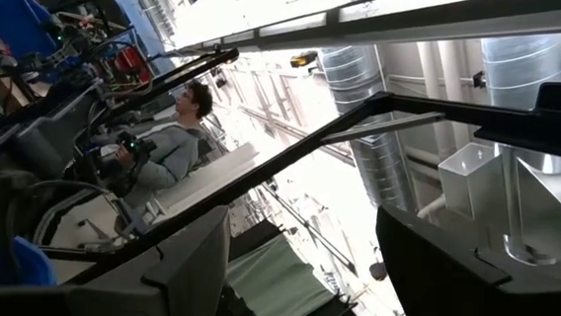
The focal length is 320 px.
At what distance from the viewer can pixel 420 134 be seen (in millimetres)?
2675

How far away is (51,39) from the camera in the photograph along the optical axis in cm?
166.0

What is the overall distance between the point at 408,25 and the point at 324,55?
1.328 meters

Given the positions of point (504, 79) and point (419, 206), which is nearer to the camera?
point (504, 79)

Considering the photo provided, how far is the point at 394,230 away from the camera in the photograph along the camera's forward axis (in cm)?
9.3

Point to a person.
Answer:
(165, 149)

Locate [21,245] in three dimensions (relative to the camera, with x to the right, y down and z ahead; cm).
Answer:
(-40.1, 13.5, 48.7)

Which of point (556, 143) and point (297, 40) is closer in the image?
point (556, 143)

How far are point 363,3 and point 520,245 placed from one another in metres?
1.531

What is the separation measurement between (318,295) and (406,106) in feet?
7.350

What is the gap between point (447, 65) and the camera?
198.6 cm

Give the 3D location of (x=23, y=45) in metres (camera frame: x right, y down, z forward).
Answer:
(-1.288, -0.560, 1.601)

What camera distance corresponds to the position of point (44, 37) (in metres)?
1.636

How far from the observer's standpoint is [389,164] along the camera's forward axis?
2856 mm

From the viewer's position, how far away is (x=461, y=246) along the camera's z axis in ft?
0.246

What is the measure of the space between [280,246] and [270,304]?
0.688 m

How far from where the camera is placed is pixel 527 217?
5.217ft

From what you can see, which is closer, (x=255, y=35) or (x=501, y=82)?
(x=501, y=82)
